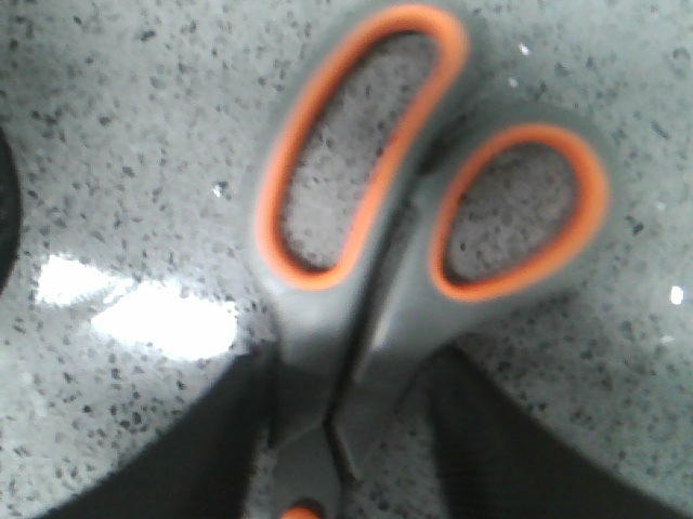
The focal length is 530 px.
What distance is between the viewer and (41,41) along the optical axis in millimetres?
121

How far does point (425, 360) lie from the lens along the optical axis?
116 mm

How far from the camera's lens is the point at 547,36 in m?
0.124

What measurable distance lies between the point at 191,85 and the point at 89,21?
0.088 feet

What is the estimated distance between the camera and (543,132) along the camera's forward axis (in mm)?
116

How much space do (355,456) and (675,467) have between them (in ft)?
0.256

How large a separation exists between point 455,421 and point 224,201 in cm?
6.9

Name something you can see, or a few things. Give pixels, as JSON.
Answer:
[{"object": "orange pivot", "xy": [302, 513]}]

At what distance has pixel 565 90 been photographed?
0.410 feet

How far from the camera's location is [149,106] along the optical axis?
122 mm

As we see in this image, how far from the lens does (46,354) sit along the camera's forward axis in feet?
0.402

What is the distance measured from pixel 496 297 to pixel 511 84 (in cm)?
5.0

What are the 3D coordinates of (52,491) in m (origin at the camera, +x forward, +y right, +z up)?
(0.123, -0.069, -0.056)

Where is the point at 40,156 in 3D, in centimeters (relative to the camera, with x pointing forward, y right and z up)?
(12.1, -7.0, 2.1)

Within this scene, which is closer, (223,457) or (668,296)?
(223,457)

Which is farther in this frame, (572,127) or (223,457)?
(572,127)

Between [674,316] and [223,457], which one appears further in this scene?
[674,316]

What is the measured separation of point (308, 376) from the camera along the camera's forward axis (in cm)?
11.7
